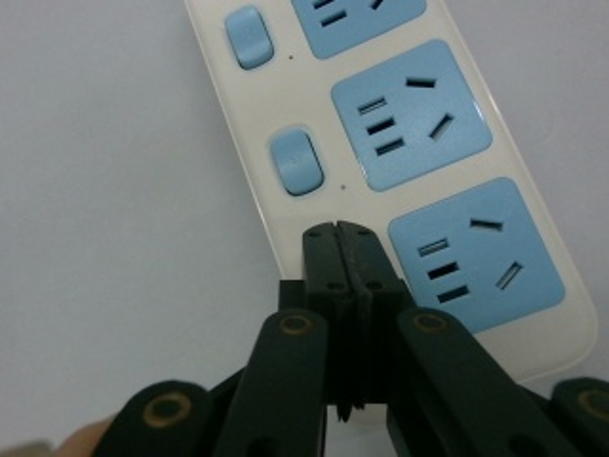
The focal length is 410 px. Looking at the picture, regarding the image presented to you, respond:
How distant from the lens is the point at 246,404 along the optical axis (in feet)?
0.177

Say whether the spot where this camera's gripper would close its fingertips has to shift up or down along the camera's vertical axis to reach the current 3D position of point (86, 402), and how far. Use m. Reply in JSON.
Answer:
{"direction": "down", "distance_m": 0.057}

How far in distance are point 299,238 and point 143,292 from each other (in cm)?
7.3

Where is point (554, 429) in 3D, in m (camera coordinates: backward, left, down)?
(-0.049, -0.030, 0.024)

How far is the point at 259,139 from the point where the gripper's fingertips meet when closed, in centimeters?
4.1

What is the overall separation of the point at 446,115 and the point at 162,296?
0.113m

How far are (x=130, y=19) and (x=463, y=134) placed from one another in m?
0.143

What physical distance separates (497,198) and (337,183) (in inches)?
1.62

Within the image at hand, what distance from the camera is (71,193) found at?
0.165 meters

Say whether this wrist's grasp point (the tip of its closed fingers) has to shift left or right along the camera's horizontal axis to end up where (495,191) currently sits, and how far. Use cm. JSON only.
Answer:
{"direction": "right", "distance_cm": 4.0}

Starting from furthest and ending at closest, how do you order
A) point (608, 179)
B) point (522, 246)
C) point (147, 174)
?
point (147, 174)
point (608, 179)
point (522, 246)

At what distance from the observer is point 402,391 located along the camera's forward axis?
71mm

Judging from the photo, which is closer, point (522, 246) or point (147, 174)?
point (522, 246)

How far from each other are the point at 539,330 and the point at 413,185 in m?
0.047

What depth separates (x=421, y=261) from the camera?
0.351 feet

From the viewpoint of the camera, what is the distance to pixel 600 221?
126mm

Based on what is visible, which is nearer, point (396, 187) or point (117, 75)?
point (396, 187)

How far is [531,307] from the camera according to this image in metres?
0.101

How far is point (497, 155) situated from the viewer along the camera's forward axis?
0.348ft

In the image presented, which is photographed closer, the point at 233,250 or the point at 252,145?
the point at 252,145

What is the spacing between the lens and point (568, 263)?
10.0 centimetres

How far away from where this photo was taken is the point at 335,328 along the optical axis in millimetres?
76

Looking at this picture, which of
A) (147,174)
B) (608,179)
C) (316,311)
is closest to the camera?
(316,311)

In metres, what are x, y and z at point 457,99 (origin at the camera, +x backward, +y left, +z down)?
(-0.110, -0.041, -0.034)

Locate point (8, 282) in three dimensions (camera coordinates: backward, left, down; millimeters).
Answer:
(-166, 120, 22)

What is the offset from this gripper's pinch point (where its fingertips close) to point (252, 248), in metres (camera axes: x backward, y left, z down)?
(-0.034, 0.028, 0.000)
